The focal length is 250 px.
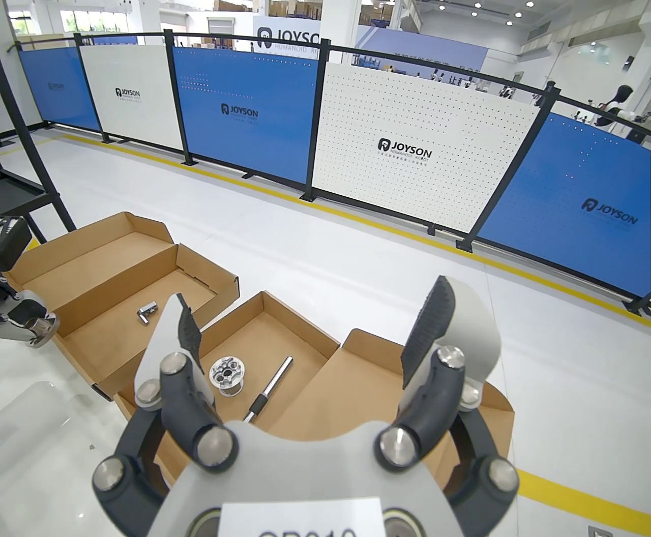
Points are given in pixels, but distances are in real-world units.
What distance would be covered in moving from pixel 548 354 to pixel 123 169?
2976mm

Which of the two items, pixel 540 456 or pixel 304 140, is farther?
pixel 304 140

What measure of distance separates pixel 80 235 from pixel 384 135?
1.497 metres

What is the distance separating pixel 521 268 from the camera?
1558 mm

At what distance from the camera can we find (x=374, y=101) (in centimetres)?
140.6

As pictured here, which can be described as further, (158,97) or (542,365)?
(158,97)

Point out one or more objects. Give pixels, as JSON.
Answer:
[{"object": "white label", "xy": [300, 515]}]

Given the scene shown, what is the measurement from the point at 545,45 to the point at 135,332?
6.415 m

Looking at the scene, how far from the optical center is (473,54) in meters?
3.373

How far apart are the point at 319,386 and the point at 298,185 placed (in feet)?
5.488

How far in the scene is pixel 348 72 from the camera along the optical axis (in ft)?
4.509

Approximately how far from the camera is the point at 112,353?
453 mm

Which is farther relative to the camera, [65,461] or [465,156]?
[465,156]

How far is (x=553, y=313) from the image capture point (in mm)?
1310

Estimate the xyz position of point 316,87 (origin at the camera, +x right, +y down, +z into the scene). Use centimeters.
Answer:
(-1.4, -104.7, 148.1)

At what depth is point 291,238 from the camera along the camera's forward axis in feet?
4.861

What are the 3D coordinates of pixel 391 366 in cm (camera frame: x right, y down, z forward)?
(12.2, 17.6, 41.0)

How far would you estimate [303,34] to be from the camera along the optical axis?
13.224 ft
